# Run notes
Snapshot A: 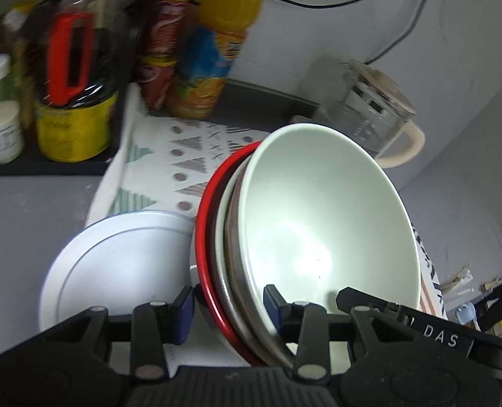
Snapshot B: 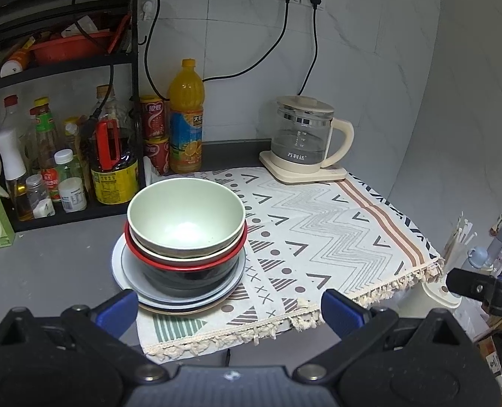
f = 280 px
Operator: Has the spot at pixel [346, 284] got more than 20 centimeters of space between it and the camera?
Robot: yes
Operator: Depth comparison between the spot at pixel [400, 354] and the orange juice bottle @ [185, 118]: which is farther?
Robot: orange juice bottle @ [185, 118]
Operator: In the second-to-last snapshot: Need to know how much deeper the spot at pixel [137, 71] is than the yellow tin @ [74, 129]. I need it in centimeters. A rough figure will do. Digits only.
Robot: 11
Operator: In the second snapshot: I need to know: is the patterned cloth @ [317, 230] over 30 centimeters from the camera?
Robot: yes
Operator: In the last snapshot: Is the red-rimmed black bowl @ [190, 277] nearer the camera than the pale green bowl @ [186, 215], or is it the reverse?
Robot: red-rimmed black bowl
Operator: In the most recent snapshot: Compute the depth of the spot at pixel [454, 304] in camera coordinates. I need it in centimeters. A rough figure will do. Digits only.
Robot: 74
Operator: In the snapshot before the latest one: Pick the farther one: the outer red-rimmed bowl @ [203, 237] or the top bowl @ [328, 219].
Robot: top bowl
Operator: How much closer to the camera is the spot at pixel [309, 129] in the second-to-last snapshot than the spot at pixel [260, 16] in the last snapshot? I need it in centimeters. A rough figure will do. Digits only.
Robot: 44
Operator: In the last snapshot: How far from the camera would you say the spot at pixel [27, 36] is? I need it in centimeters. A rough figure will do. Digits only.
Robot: 33
